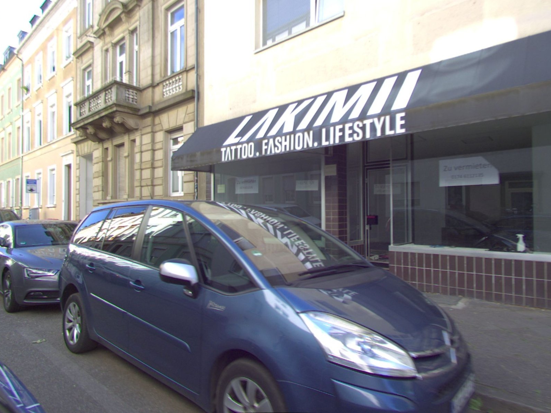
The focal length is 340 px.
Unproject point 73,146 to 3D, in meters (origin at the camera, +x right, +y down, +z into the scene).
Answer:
(-9.61, -2.76, 16.40)

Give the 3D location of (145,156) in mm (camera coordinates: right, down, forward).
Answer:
(-4351, -1647, 11536)

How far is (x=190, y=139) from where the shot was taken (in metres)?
9.95

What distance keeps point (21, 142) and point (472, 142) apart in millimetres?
26046

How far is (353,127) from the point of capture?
5.22 m

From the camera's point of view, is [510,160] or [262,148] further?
[510,160]

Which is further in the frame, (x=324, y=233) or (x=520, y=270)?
(x=520, y=270)

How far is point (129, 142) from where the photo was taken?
12.3 m

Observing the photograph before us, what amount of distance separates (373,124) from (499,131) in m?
4.86

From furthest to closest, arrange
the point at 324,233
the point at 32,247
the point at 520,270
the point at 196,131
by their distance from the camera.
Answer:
the point at 196,131 → the point at 32,247 → the point at 520,270 → the point at 324,233

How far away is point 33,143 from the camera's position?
68.3ft

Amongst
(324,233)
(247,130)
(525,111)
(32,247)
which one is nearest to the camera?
(324,233)

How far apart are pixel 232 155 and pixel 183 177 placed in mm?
3538

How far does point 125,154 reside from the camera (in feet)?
40.4

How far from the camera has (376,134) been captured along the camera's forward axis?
5014 mm

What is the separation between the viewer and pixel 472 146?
9.62 meters

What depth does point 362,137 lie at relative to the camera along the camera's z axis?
510cm

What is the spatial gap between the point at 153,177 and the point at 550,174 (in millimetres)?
10625

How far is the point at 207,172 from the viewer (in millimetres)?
9516

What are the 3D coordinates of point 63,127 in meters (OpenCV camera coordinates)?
(-10.74, -3.89, 17.44)

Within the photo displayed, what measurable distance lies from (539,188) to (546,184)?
146mm

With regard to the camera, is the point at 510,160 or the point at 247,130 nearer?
the point at 247,130

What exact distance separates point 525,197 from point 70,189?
20.6 m
